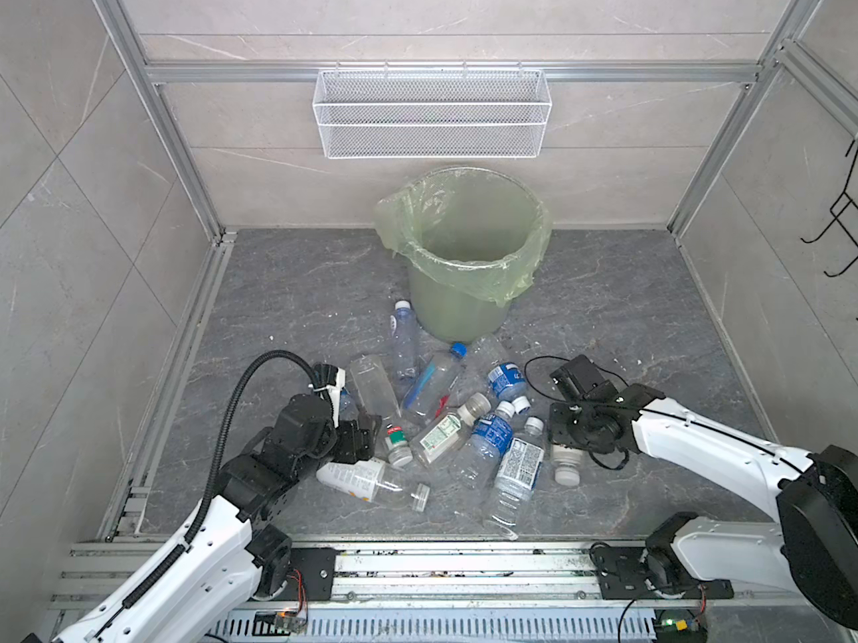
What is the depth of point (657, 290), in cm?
111.5
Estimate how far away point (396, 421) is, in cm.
88.7
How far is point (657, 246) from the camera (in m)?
1.196
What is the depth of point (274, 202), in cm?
119.6
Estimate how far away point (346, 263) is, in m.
1.165
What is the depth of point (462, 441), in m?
0.850
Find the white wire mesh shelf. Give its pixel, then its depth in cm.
(428, 120), 95.3 cm
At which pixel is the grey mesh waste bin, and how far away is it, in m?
(454, 313), 0.971 m
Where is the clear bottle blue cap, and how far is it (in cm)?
(437, 374), 95.7 cm
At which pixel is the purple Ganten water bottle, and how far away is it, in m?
(404, 329), 1.028 m
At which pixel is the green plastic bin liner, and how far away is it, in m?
(469, 225), 1.015 m
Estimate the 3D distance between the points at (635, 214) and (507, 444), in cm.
72.2
